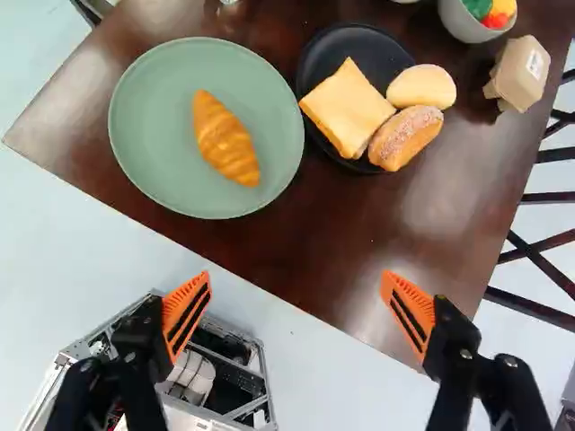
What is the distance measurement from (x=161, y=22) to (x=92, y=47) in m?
0.097

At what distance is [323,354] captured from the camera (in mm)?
1105

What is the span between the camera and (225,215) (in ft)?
0.972

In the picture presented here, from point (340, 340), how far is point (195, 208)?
1.112 meters

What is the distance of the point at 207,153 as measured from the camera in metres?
0.278

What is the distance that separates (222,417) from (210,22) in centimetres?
78.0

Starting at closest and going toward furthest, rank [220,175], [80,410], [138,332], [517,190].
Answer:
[80,410]
[138,332]
[220,175]
[517,190]

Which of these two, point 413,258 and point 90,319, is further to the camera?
point 90,319

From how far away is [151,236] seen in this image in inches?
35.08

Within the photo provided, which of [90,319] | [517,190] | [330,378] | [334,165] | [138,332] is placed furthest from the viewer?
[330,378]

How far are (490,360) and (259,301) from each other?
100.3 cm

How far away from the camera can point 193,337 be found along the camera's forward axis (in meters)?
0.894

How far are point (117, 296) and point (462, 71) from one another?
4.256 ft

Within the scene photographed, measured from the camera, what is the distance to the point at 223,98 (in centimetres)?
30.9

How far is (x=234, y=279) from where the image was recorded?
3.215 ft

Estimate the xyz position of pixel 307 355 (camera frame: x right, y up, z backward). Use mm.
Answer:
(61, -661, -1085)

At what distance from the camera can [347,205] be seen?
0.360 metres

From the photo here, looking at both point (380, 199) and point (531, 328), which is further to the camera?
point (531, 328)

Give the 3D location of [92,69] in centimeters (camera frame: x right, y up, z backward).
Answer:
(-27.1, 20.7, -27.5)

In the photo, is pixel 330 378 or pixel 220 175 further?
pixel 330 378

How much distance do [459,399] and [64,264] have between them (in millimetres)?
1224

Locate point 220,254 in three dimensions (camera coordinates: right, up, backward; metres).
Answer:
(-0.108, -0.043, -0.310)

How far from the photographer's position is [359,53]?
0.364m
